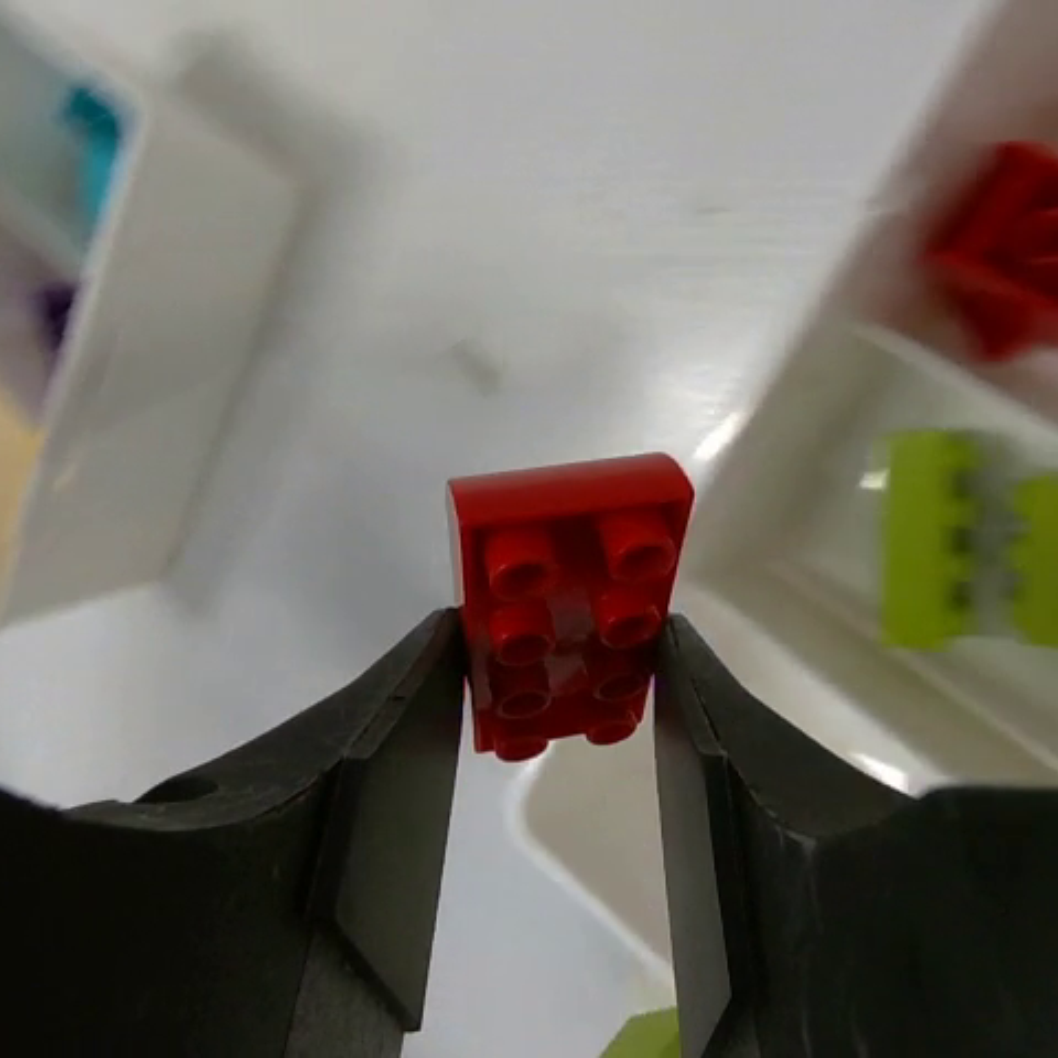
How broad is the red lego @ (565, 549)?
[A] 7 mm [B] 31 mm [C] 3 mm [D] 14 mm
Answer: B
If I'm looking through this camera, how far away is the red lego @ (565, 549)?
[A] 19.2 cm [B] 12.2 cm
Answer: B
